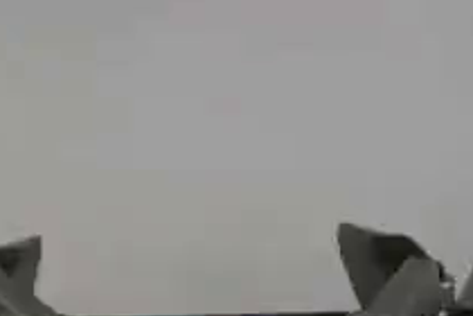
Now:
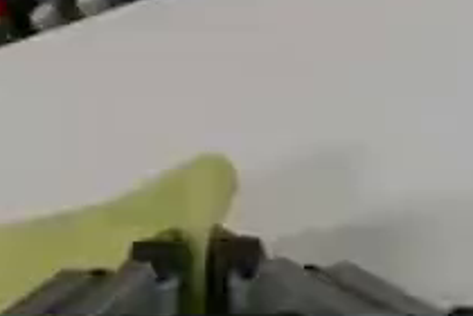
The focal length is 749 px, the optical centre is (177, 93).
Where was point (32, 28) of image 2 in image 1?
out of view
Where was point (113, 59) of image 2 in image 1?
out of view
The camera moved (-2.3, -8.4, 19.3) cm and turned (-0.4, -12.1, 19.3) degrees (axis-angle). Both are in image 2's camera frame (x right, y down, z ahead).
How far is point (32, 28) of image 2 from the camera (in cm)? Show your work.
Same point in image 1: out of view, so can't triangulate
Depth ~ 104.0 cm
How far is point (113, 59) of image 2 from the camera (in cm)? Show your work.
Same point in image 1: out of view, so can't triangulate
Depth ~ 39.7 cm
